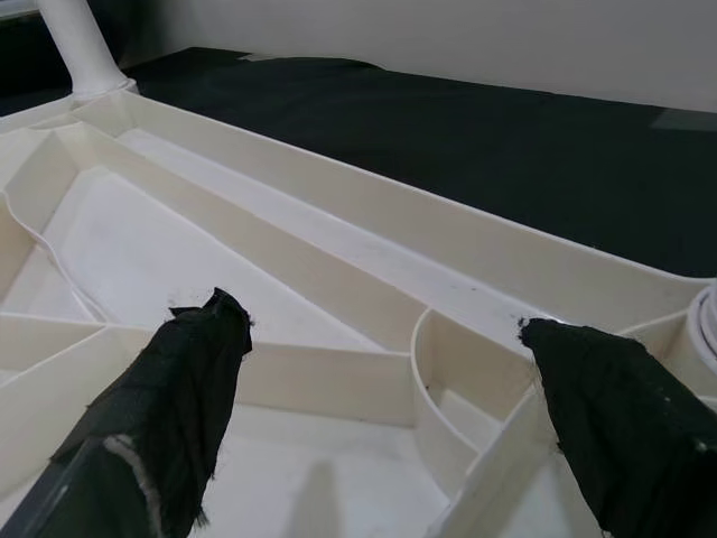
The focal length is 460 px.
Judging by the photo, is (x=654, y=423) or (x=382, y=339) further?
(x=382, y=339)

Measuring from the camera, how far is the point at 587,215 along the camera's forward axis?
0.24m

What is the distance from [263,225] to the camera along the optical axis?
0.23 meters

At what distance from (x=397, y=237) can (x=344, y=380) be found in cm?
9.3

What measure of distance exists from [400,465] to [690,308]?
0.317 ft

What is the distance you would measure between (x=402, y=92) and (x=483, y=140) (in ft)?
0.41

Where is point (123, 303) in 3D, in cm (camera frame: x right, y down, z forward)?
(-11.4, 1.7, 21.6)

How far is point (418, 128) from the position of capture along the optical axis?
351 mm

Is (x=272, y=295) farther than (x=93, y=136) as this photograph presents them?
No

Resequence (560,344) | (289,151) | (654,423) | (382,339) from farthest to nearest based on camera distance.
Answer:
(289,151) → (382,339) → (560,344) → (654,423)

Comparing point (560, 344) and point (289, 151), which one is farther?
point (289, 151)

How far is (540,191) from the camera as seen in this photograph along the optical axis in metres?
0.27

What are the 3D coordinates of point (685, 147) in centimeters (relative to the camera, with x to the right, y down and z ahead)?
(20.7, -7.8, 29.3)

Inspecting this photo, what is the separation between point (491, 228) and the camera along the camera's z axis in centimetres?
18.5

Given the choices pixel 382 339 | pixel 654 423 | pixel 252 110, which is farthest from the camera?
pixel 252 110

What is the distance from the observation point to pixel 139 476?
0.193 ft

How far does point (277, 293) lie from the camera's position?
0.702 ft

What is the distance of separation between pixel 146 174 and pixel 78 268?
82 mm

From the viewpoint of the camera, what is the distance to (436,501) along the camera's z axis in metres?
0.13

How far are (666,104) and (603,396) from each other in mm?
353

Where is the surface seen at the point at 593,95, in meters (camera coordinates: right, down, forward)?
(0.183, -0.138, 0.363)

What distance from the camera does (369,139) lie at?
34.4 centimetres

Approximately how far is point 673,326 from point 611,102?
11.80 inches
